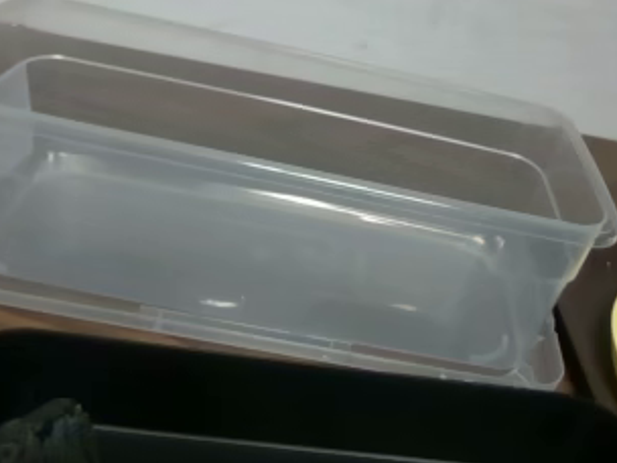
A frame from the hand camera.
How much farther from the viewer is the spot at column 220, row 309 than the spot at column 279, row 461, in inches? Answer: 2.1
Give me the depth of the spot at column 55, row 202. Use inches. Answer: 12.1
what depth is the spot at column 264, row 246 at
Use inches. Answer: 12.0
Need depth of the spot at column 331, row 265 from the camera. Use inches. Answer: 12.0
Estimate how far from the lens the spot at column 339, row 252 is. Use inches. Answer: 11.8
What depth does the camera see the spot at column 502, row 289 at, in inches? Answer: 11.8
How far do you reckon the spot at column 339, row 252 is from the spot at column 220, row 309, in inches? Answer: 2.8
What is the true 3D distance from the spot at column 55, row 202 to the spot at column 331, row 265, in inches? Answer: 5.0
